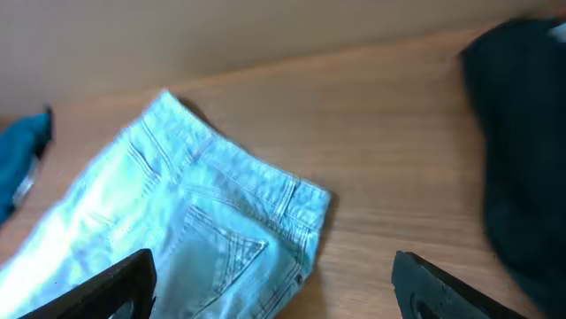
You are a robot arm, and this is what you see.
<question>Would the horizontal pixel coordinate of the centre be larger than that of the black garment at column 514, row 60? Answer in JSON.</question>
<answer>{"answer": "no"}</answer>
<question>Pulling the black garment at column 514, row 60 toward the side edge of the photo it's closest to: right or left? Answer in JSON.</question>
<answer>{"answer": "right"}</answer>
